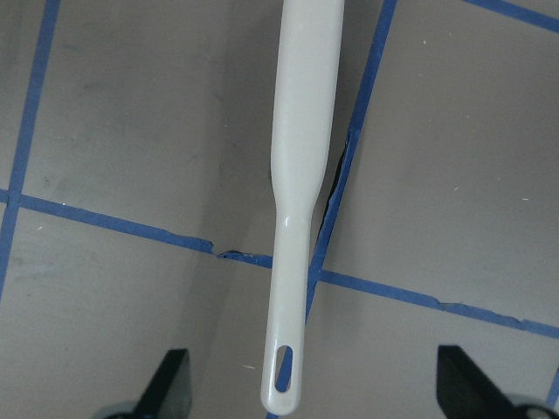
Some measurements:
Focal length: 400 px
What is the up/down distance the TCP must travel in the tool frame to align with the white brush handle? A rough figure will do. 167mm up
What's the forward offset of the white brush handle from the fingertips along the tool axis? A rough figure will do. 107mm
